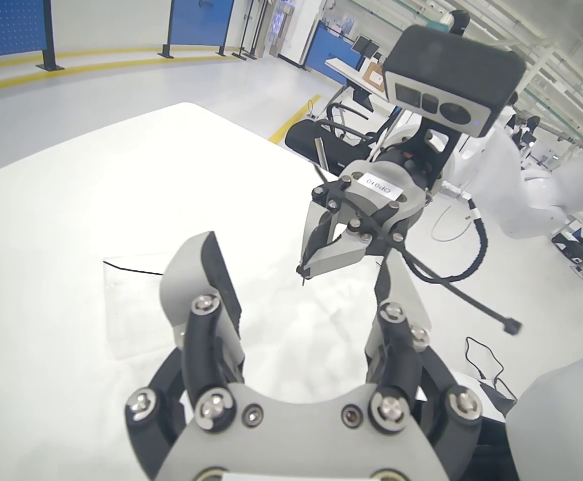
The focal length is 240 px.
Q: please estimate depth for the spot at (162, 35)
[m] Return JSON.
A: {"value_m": 2.55}
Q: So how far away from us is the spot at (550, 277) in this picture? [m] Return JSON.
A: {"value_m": 2.39}
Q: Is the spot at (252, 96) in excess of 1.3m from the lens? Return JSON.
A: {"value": true}
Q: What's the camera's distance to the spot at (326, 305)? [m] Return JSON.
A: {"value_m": 0.36}
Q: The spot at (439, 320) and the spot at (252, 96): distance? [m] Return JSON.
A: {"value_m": 3.10}
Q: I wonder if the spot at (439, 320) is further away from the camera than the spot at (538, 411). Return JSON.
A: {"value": true}
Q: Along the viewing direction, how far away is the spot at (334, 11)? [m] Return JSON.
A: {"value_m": 4.31}
